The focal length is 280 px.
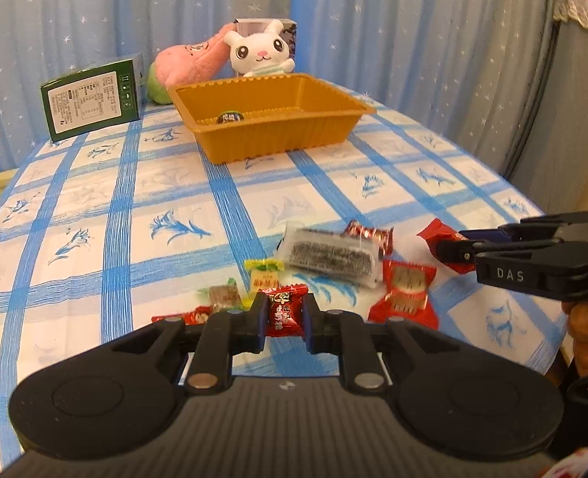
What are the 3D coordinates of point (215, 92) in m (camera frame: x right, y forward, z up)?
(-0.134, 0.430, 0.251)

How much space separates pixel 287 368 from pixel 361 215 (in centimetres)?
18.5

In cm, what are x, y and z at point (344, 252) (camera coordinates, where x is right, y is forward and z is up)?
(4.1, 22.7, -1.1)

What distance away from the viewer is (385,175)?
1.206ft

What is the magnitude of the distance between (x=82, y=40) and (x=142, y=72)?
344 mm

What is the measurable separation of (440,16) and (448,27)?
0.060 meters

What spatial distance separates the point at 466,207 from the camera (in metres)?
0.331

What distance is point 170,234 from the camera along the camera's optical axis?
25.4cm

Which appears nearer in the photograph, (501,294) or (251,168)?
(501,294)

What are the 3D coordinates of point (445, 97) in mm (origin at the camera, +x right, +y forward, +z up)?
(612, 916, 560)

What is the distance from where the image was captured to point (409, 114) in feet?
3.092

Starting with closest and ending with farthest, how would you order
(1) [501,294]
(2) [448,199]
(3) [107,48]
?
(1) [501,294] < (2) [448,199] < (3) [107,48]

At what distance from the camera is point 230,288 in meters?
0.200

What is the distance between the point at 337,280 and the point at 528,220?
0.183 m

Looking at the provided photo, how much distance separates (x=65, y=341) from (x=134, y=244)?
0.115m

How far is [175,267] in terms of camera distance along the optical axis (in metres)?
0.226

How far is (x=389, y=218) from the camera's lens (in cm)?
30.0

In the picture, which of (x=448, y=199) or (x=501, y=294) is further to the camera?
(x=448, y=199)

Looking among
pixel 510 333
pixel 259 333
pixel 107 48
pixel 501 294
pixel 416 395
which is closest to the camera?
pixel 416 395

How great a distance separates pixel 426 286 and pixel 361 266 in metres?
0.056

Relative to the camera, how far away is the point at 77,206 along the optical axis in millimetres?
268

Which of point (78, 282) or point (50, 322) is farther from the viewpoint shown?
point (78, 282)

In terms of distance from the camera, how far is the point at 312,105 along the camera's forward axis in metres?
0.489
